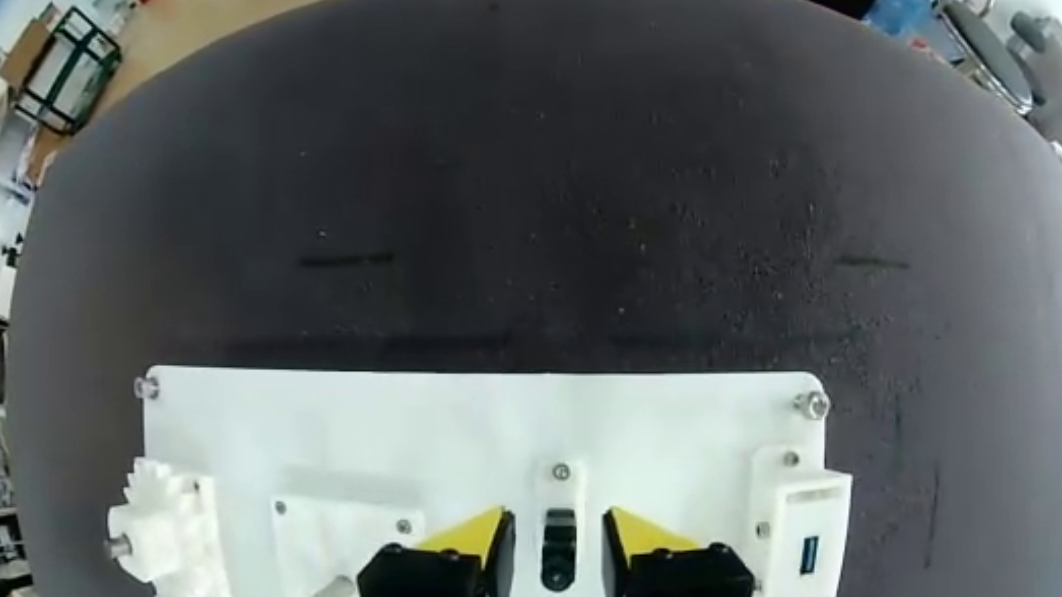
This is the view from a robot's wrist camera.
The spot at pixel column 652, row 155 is 0.0 cm above the table.
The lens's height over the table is 13.9 cm.
